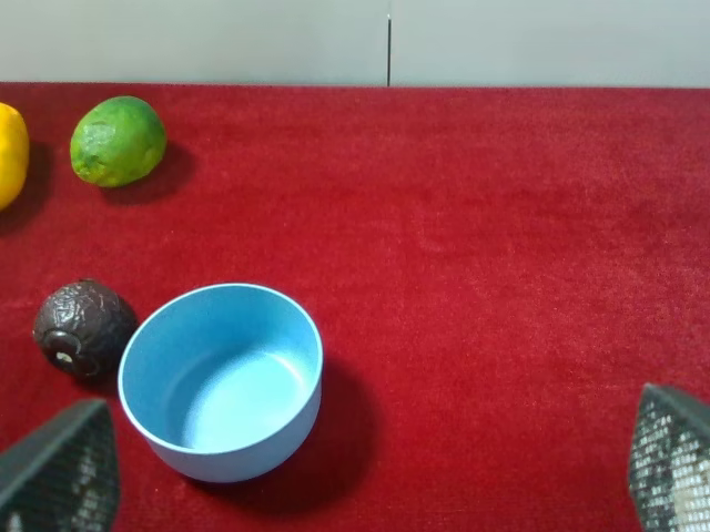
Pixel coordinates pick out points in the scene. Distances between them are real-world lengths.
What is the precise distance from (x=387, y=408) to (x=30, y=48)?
517mm

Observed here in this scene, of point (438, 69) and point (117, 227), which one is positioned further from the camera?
point (438, 69)

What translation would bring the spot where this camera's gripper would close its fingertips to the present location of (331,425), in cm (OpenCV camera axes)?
(-1.8, 6.6, 29.0)

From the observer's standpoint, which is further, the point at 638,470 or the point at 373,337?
the point at 373,337

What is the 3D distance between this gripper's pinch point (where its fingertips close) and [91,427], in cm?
4.6

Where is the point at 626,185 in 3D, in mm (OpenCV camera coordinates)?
(222, -67, 562)

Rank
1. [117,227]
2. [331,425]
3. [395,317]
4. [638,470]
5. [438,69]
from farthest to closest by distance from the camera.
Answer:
1. [438,69]
2. [117,227]
3. [395,317]
4. [331,425]
5. [638,470]

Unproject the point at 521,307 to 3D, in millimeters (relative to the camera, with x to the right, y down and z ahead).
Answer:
(115, 28, 472)

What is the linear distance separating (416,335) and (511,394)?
74 millimetres

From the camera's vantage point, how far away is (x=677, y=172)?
0.573 m

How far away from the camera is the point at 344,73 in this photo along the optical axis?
0.671 m

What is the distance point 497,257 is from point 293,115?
253 millimetres

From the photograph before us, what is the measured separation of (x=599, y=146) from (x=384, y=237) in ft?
0.734

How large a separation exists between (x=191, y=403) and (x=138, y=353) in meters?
0.053

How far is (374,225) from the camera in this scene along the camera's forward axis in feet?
1.750

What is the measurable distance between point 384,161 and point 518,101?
16.0cm

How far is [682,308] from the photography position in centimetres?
47.1

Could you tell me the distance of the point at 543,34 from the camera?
63.4 centimetres

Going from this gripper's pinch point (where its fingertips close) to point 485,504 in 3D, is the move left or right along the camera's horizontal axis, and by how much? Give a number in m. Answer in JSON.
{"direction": "right", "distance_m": 0.068}

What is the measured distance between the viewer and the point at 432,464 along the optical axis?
15.40 inches

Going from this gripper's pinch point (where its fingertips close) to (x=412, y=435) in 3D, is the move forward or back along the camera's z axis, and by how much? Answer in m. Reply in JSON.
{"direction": "forward", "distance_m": 0.284}

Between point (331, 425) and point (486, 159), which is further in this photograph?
point (486, 159)

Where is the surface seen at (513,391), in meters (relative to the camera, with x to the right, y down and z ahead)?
(0.098, 0.078, 0.425)

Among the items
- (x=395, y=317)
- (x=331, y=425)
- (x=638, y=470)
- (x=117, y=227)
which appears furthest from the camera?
(x=117, y=227)

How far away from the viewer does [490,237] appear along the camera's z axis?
521 mm

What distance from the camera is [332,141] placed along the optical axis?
61.1 centimetres

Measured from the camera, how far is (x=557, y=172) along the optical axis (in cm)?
57.5
